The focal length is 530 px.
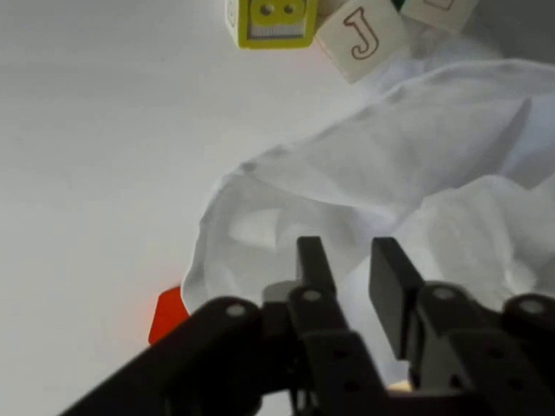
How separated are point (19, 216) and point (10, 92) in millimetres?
68

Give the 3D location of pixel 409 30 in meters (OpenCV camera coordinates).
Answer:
(0.054, -0.073, 0.221)

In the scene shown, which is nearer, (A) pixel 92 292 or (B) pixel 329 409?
(B) pixel 329 409

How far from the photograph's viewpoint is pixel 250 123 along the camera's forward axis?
0.26 m

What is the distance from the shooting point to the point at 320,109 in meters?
0.27

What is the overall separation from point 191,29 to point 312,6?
5.7 centimetres

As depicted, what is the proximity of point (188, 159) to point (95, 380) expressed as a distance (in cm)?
18.9

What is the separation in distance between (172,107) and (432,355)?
17.0 cm

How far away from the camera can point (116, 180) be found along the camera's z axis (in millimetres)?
261

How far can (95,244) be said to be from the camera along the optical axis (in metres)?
0.28

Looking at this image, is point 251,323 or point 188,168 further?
point 188,168

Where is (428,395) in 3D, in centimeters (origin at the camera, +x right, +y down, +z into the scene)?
(2.7, 3.4, 9.7)

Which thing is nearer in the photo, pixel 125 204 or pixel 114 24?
pixel 114 24

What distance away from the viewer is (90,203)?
0.27m

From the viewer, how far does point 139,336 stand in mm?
340

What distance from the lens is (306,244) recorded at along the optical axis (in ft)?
0.53

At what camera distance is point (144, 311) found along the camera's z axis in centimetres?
32.6

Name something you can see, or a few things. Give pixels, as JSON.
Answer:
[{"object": "white bag", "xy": [439, 134]}]
